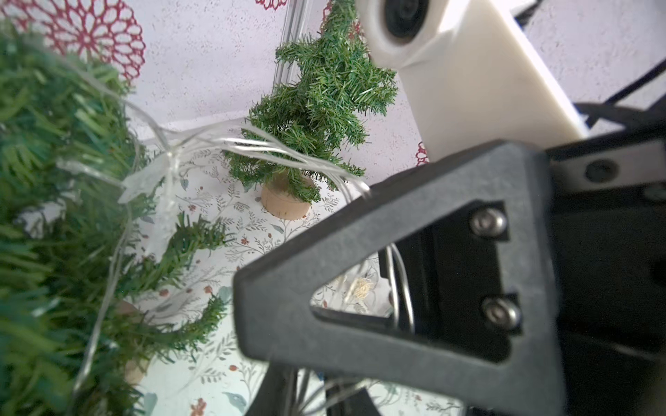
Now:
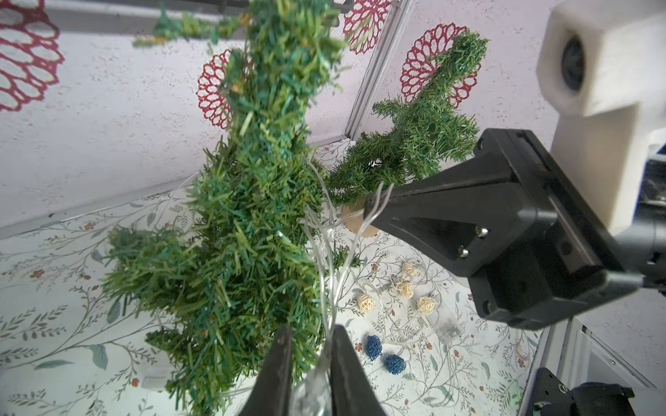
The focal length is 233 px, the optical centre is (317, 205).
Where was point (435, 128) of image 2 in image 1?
[346, 67]
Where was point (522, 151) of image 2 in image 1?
moved
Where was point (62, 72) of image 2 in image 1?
out of view
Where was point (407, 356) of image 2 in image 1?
hidden
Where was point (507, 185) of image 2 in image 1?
moved
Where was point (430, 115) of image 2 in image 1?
[339, 52]
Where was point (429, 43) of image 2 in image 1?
out of view
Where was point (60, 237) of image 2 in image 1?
out of view
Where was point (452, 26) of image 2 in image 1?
out of view
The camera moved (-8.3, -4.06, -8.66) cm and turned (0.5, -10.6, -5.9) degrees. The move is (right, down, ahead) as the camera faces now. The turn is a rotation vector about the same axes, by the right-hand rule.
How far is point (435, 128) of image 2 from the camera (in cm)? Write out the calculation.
In image 1: (346, 67)
Lens distortion: small, but non-square pixels can throw off triangulation
Depth by eye: about 37.4 cm
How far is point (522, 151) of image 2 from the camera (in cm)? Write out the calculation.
In image 1: it moved, so can't triangulate
Depth by eye: about 12.6 cm
